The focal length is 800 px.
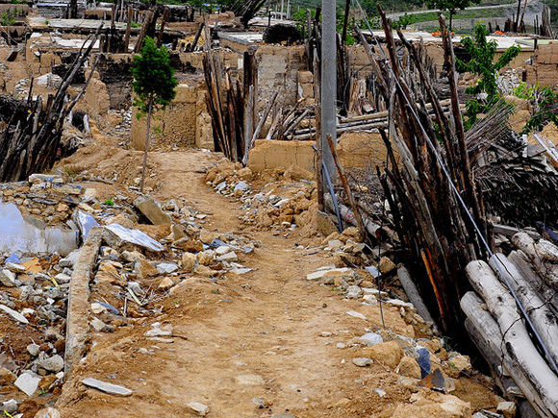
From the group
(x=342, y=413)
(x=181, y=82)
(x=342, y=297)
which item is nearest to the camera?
(x=342, y=413)

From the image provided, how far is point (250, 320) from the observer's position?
7069mm

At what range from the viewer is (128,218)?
383 inches

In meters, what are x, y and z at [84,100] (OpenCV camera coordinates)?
(-5.17, -2.89, 21.06)

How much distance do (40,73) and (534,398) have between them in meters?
21.9

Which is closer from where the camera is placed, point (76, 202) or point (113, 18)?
point (76, 202)

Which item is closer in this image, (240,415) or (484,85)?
(240,415)

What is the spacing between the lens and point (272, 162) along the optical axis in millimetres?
13725

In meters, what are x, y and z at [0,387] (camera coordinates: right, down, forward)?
(-1.99, 1.28, 5.67)

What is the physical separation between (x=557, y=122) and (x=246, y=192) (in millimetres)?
5489

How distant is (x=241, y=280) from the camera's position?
326 inches

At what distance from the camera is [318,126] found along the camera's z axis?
34.9ft

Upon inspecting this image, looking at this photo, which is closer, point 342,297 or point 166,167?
point 342,297

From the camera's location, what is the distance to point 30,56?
1024 inches

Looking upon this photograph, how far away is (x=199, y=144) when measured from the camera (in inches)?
734

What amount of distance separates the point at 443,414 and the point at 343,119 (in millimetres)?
8872

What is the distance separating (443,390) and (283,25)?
1486 centimetres

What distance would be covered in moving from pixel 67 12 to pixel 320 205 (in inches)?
1364

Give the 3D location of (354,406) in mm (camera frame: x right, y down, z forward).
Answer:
(491, 1289, 5201)

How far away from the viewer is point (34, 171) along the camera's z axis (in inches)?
541

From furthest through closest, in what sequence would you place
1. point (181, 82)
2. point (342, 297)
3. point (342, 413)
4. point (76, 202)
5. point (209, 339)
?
point (181, 82), point (76, 202), point (342, 297), point (209, 339), point (342, 413)

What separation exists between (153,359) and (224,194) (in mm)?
8183

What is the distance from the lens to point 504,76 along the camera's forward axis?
24255 mm
